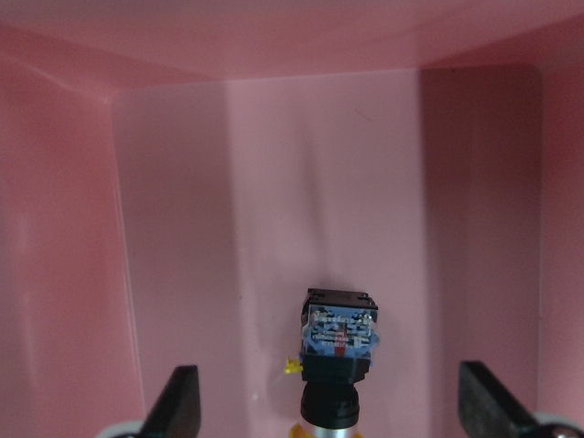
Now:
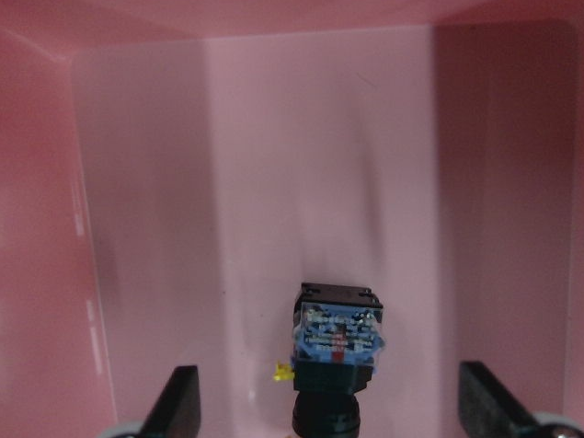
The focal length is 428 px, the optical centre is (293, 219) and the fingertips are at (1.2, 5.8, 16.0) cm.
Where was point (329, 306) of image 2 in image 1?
[332, 308]
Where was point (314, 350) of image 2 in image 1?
[320, 345]
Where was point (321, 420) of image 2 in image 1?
[326, 406]
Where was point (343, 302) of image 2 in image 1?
[344, 304]
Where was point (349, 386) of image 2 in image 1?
[350, 377]
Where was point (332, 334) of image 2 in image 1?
[335, 332]
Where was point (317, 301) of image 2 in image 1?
[322, 303]
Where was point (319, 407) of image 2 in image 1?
[324, 394]
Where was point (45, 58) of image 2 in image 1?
[90, 100]
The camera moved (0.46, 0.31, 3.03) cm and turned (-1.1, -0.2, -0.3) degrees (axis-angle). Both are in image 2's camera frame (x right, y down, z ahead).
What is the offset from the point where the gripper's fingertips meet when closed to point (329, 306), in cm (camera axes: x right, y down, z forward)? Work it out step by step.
Same point in image 1: (332, 308)
Lens distortion: small
With the camera's turn undone = (332, 308) rotated by (1.1, 0.2, 0.3) degrees = (333, 300)
Disparity in y = 300 - 306 = -6 px, too small to triangulate
Estimated depth ≈ 16.9 cm
Right of the camera = (x - centre x) × depth / focal length = (329 - 293) × 16.9 / 428 = 1.4 cm
Down from the camera = (y - centre y) × depth / focal length = (306 - 219) × 16.9 / 428 = 3.4 cm
From the fingertips = (right, down, depth) - fingertips = (1.4, 3.4, 16.9) - (1.2, 5.8, 16.0) = (0.2, -2.4, 0.9) cm
Between the fingers? no
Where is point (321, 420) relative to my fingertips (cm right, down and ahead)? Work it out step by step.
Same point in image 1: (326, 406)
Lens distortion: small
With the camera's turn undone = (326, 406) rotated by (1.1, 0.2, 0.3) degrees = (326, 397)
Disparity in y = 397 - 420 = -23 px
Pixels from centre = 397 - 219 = 178 px
Depth = (focal length × move down - pixels from centre × move ahead) / disparity = (428 × 0.31 - 178 × 3.03) / (-23) = (132.68 - 539.34) / (-23) = -406.66 / (-23) = 17.7 cm
Right of the camera = (x - centre x) × depth / focal length = (321 - 293) × 17.7 / 428 = 1.2 cm
Down from the camera = (y - centre y) × depth / focal length = (420 - 219) × 17.7 / 428 = 8.3 cm
From the fingertips = (right, down, depth) - fingertips = (1.2, 8.3, 17.7) - (1.2, 5.8, 16.0) = (0.0, 2.5, 1.7) cm
Between the fingers? no
